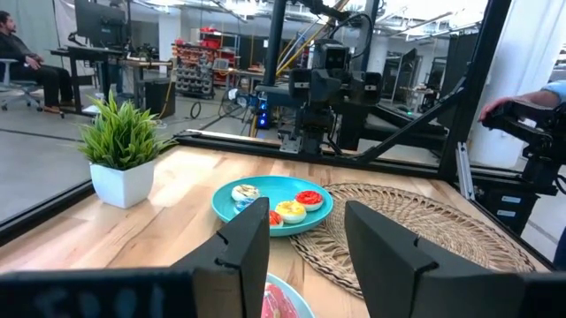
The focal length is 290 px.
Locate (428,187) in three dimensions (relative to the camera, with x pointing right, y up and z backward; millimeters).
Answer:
(393, -71, -784)

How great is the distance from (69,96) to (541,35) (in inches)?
228.06

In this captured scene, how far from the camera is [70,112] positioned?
396.6 centimetres

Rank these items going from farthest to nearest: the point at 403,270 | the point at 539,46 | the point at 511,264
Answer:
the point at 539,46 → the point at 511,264 → the point at 403,270

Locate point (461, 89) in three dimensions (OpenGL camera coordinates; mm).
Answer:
(482, 199, -779)

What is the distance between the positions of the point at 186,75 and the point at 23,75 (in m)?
2.131

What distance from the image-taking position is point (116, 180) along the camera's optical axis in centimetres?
48.5

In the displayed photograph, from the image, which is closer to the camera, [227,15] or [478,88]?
[478,88]

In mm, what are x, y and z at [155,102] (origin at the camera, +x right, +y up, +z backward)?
(-1899, 863, -4159)

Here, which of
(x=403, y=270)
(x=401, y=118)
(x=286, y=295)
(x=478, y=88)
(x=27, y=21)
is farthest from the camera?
(x=27, y=21)

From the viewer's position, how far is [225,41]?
15.629 ft

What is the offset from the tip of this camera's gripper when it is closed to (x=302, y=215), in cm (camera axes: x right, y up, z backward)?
(2.1, -7.7, -41.0)

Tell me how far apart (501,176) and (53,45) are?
211.43 inches

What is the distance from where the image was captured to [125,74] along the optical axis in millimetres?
4097

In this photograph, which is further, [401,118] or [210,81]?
[210,81]

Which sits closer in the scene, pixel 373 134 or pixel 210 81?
pixel 373 134

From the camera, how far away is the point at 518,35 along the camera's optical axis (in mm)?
3070

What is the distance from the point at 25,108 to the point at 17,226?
4.840 m

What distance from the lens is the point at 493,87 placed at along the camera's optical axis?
11.224 feet

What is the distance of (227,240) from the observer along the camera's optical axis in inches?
2.79

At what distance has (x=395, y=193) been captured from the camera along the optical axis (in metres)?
0.693

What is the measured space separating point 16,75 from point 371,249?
528.4 cm

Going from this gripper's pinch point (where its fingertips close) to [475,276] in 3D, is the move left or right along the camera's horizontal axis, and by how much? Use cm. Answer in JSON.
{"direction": "right", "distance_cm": 2.1}

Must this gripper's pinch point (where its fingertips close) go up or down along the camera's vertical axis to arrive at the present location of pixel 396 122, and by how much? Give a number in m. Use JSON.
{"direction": "up", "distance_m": 0.206}

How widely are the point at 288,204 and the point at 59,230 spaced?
37.0 centimetres

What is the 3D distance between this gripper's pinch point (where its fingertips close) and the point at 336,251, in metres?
0.382

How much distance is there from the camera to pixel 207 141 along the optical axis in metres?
0.897
